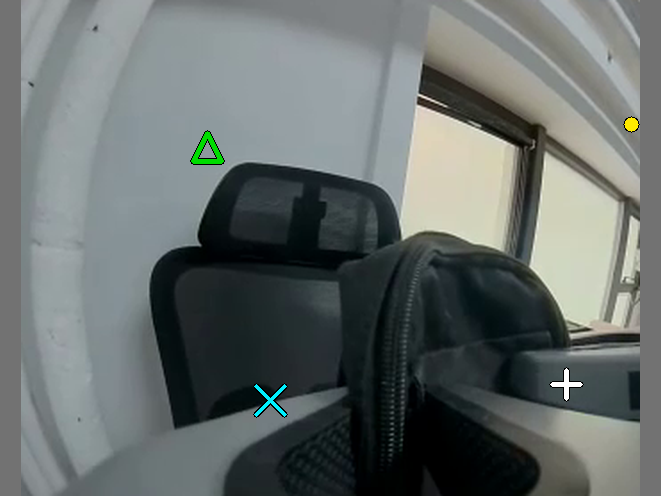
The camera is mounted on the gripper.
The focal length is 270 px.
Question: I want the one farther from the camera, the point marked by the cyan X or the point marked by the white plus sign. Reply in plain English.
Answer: Ranking the point marked by the cyan X and the point marked by the white plus sign by depth, the farther comes out as the point marked by the cyan X.

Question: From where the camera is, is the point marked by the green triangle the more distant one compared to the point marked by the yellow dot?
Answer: No

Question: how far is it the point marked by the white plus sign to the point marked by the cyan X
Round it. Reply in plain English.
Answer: The Euclidean distance from the point marked by the white plus sign to the point marked by the cyan X measures 49 centimetres.

